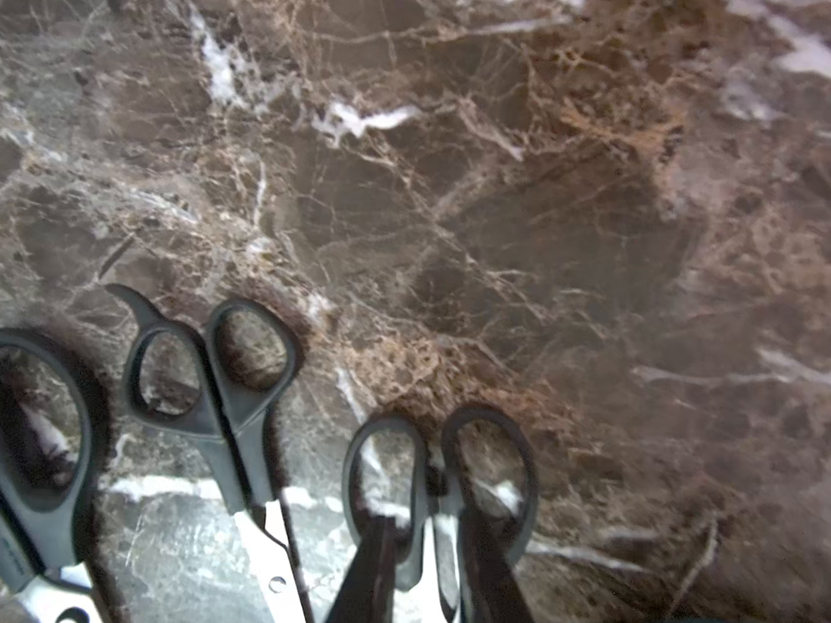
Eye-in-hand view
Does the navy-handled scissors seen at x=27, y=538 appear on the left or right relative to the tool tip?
Left.

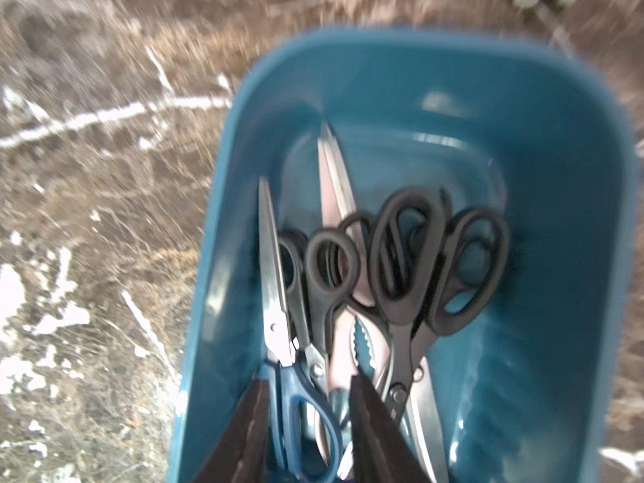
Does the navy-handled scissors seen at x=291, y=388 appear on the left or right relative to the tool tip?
Left.

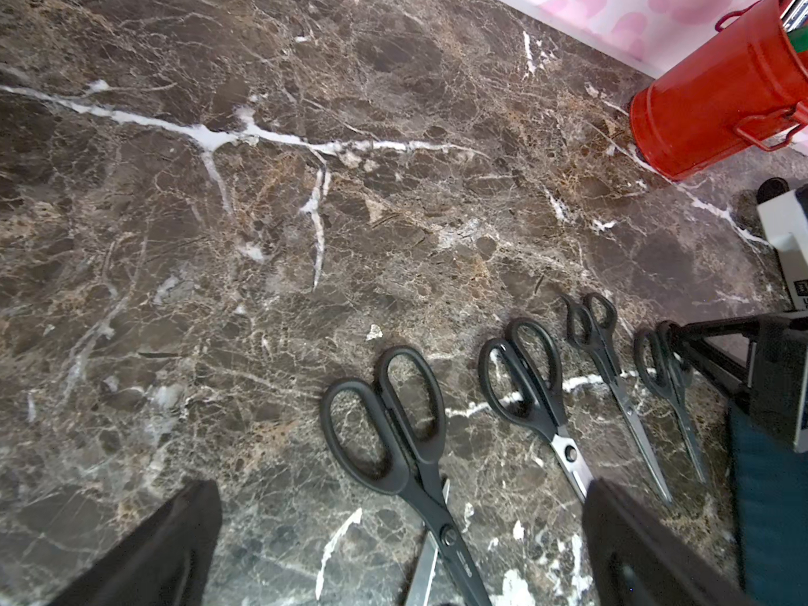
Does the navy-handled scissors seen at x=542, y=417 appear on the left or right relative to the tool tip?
Right.

